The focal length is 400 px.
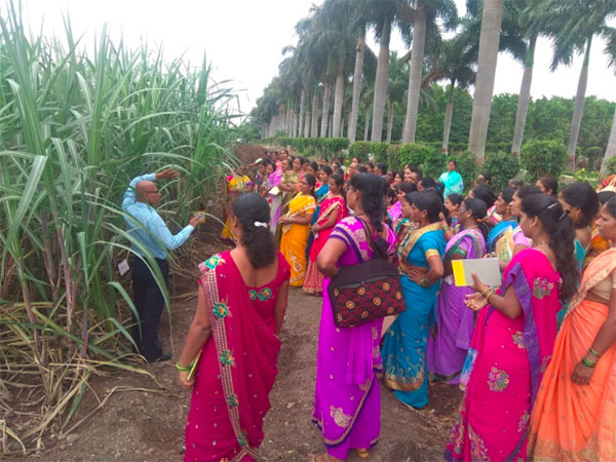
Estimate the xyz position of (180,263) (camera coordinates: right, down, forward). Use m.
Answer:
(-1.36, 0.34, 4.26)

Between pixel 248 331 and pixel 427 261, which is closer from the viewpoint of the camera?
pixel 248 331

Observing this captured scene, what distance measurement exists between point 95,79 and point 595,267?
117 inches

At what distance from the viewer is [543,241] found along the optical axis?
1881 millimetres

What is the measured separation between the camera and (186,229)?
280 centimetres

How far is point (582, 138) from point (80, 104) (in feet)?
170

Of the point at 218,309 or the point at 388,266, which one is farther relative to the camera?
the point at 388,266

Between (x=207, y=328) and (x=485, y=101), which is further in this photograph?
(x=485, y=101)

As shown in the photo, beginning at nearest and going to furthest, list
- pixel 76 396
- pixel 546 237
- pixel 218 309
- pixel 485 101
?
1. pixel 218 309
2. pixel 546 237
3. pixel 76 396
4. pixel 485 101

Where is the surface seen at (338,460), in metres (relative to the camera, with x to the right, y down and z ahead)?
(0.16, 1.25, 2.18)

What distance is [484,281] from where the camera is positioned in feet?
6.56

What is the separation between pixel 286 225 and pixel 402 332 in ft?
9.05

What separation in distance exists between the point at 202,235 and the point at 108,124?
11.8 feet

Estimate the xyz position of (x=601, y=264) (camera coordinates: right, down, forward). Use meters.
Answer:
(1.38, 0.16, 1.89)

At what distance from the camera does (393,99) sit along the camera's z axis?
37.1 metres

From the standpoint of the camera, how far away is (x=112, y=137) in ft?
7.97

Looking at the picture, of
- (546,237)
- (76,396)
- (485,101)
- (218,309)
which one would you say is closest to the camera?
(218,309)

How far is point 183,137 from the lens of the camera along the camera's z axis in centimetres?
365

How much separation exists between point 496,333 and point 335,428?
3.17ft

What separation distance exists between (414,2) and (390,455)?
17.5 meters

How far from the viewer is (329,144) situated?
79.0ft

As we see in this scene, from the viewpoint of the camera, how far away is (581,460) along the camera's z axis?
192 centimetres

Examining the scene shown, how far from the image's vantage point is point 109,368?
2.55m
